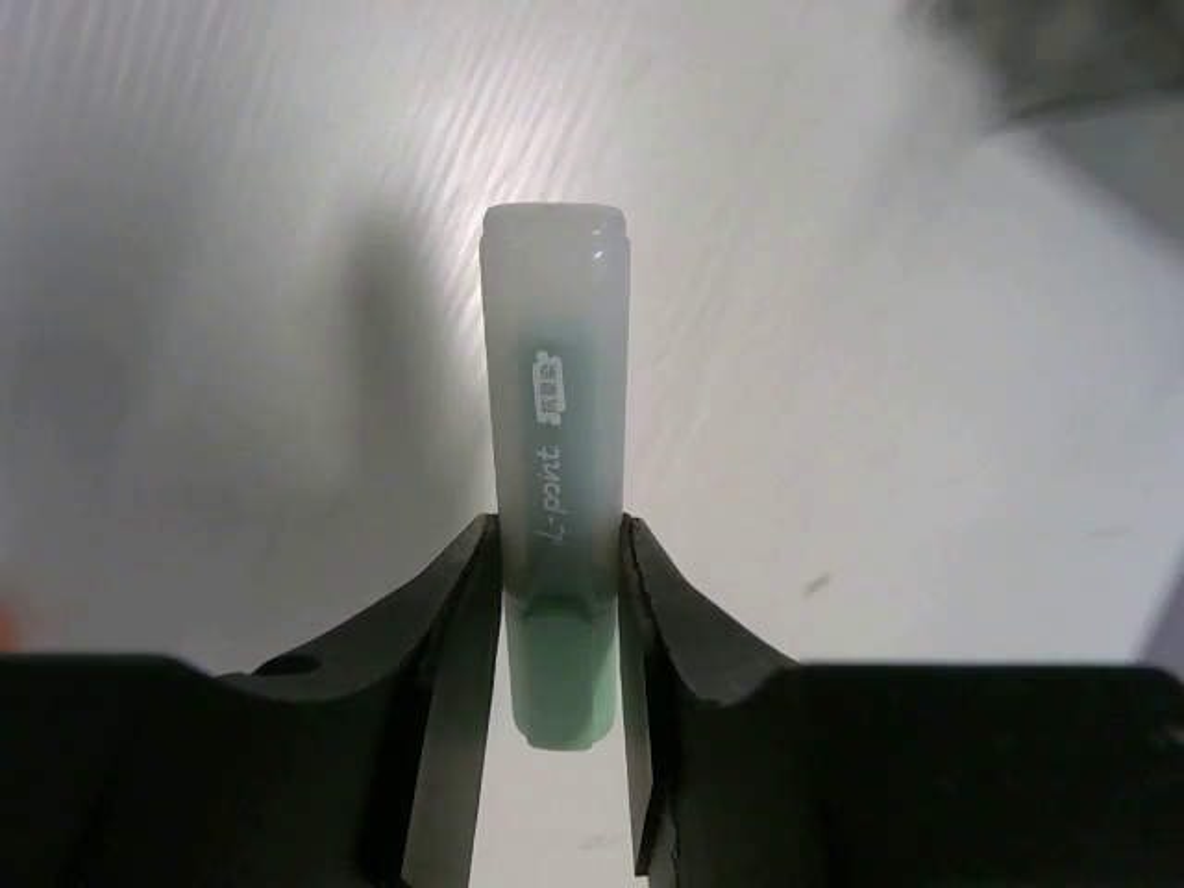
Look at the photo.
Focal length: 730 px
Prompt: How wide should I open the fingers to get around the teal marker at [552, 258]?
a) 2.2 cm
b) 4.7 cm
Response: a) 2.2 cm

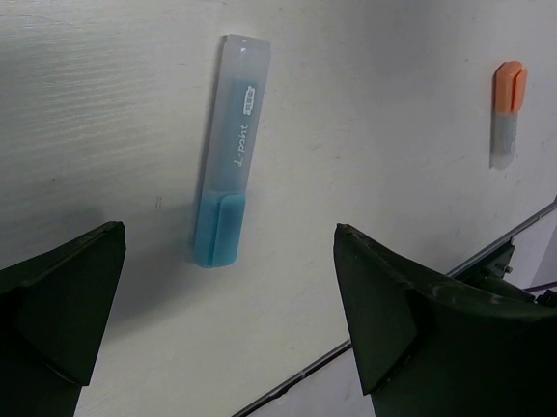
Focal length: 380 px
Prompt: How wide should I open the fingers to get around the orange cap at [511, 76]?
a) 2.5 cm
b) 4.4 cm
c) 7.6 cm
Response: a) 2.5 cm

